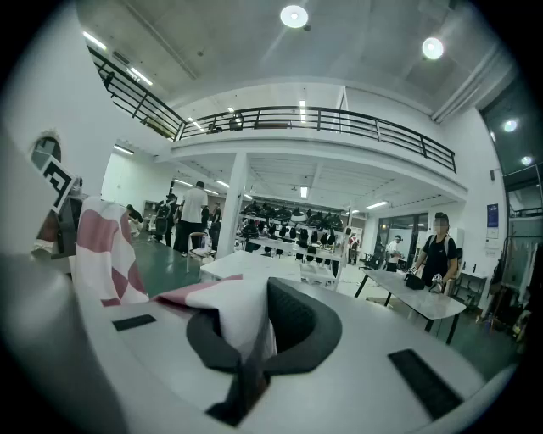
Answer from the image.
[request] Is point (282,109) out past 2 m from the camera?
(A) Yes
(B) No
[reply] (A) Yes
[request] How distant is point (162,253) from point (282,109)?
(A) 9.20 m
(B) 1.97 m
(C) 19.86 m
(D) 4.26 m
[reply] (D) 4.26 m
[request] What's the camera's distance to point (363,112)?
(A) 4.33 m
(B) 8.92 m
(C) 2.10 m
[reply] (C) 2.10 m
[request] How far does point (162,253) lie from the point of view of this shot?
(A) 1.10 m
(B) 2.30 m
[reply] (B) 2.30 m
